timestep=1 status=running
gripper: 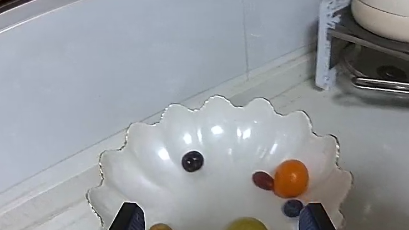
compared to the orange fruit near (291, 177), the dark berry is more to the left in this shot.
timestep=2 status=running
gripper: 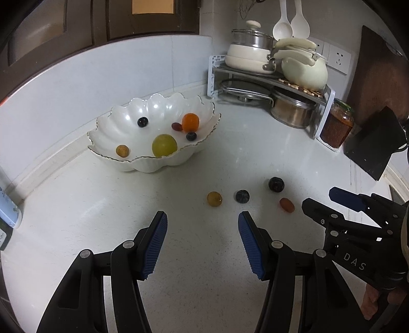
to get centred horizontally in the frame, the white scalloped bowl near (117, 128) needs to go right.
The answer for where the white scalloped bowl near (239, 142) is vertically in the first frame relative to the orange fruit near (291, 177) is up.
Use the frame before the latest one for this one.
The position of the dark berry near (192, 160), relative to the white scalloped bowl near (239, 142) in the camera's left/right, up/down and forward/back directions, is 62 millimeters left, 22 millimeters down and 26 millimeters back.
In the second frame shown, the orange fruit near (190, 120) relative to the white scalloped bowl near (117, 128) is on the right.
